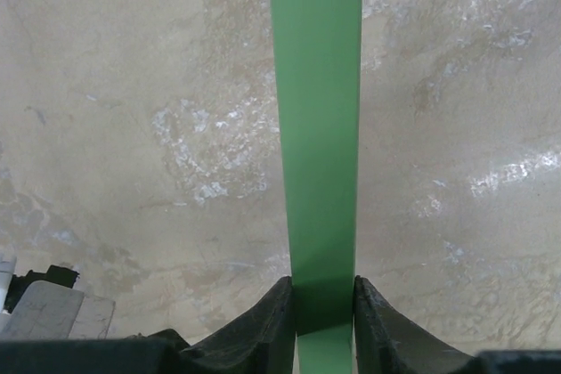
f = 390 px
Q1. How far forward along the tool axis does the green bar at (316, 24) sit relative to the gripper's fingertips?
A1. Close to 1.0 centimetres.

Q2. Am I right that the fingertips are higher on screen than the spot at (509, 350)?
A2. Yes.

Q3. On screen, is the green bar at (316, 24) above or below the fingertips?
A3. In the image, the green bar at (316, 24) is above the fingertips.

